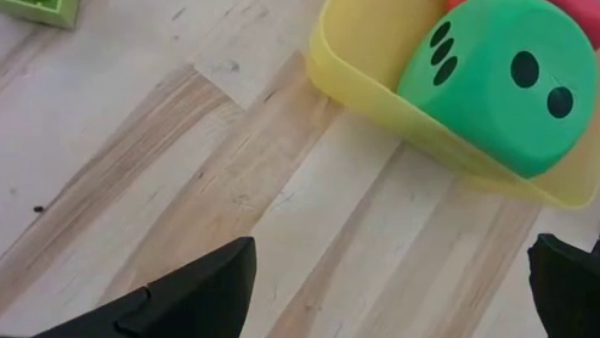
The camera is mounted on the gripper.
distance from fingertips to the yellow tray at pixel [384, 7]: 7.8in
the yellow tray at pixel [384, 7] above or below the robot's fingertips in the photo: above
